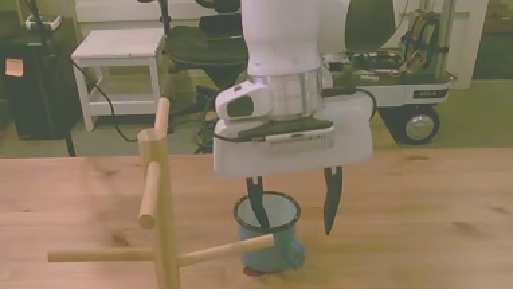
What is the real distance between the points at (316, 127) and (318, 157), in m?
0.039
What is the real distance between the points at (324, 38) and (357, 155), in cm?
14.9
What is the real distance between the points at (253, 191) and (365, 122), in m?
0.162
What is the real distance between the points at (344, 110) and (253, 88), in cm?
11.6
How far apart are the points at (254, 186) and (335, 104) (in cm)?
14.1
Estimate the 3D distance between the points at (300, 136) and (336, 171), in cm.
6.8
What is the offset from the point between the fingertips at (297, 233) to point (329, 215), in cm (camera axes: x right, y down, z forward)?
3.9, -2.4, -1.9
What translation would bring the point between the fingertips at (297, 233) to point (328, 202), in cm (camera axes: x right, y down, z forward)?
3.6, -4.2, -2.6
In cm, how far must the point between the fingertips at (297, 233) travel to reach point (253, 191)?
8.9
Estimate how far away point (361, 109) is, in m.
0.636
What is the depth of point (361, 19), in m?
0.621
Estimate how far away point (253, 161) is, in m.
0.654
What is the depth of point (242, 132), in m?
0.643
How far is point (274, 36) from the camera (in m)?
0.581
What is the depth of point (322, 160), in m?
0.656
